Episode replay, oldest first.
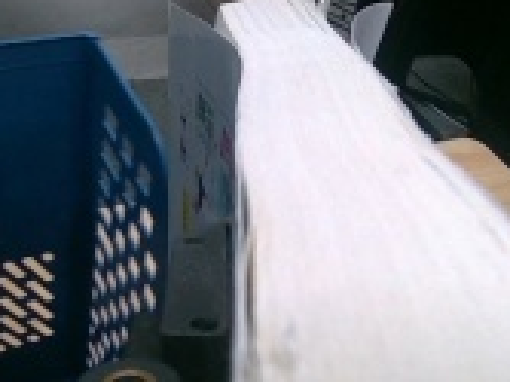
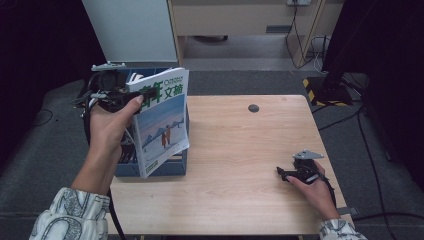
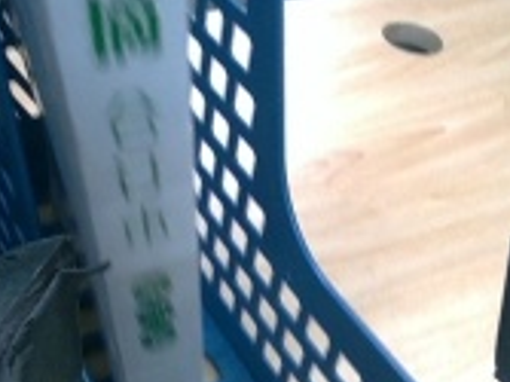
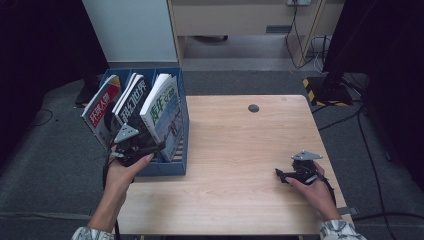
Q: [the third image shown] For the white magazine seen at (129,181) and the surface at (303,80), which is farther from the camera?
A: surface at (303,80)
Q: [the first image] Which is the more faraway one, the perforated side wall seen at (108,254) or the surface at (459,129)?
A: surface at (459,129)
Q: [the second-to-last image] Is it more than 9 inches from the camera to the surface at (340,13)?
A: yes
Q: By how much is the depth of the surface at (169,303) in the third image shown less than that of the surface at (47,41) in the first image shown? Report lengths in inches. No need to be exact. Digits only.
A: 7
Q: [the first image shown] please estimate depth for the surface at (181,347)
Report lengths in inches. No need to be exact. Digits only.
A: 3
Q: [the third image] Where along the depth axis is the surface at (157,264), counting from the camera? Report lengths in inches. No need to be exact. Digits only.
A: 4
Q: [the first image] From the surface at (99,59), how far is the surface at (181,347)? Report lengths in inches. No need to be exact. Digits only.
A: 9
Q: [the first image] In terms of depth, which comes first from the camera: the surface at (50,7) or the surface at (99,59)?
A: surface at (99,59)
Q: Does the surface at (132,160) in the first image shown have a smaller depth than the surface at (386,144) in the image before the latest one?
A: yes
